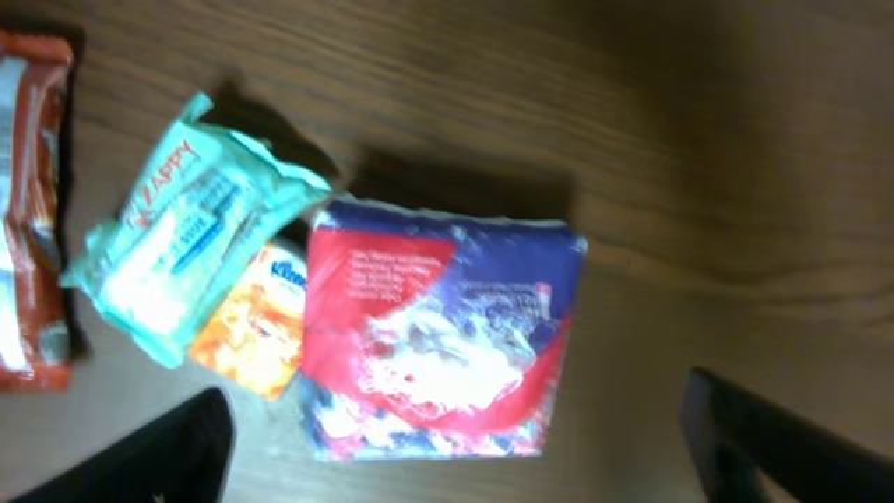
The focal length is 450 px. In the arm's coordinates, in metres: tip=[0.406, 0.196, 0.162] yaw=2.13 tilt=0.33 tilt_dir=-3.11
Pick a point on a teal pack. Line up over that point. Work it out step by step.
Teal pack: pixel (218, 194)
Spot straight below the gripper: (403, 298)
Gap right in the image: about -0.081 m
Gap up in the image: about 0.044 m
Image right, in the arm's axes = (cos(yaw), sin(yaw)) = (cos(2.13), sin(2.13)) = (-0.531, 0.848)
Image up, in the arm's axes = (-sin(yaw), cos(yaw)) = (-0.848, -0.531)
Move = gap right * image right + gap up * image up = -0.081 * (-0.531, 0.848) + 0.044 * (-0.848, -0.531) = (0.006, -0.092) m
New position = tip + move = (0.406, 0.196) + (0.006, -0.092) = (0.412, 0.104) m
Distance to move = sqrt(0.006^2 + (-0.092)^2) = 0.092 m
Lined up before the move (within 0.02 m)? 0.092 >= 0.02, so no
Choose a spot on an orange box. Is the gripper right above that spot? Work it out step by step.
Orange box: pixel (246, 344)
Spot straight below the gripper: (403, 298)
Gap right in the image: about -0.076 m
Gap up in the image: about -0.031 m
Image right, in the arm's axes = (cos(yaw), sin(yaw)) = (cos(2.13), sin(2.13)) = (-0.531, 0.848)
Image up, in the arm's axes = (-sin(yaw), cos(yaw)) = (-0.848, -0.531)
Move = gap right * image right + gap up * image up = -0.076 * (-0.531, 0.848) + (-0.031) * (-0.848, -0.531) = (0.067, -0.048) m
New position = tip + move = (0.406, 0.196) + (0.067, -0.048) = (0.473, 0.148) m
Distance to move = sqrt(0.067^2 + (-0.048)^2) = 0.082 m
Lined up (within 0.02 m)? 0.082 >= 0.02, so no
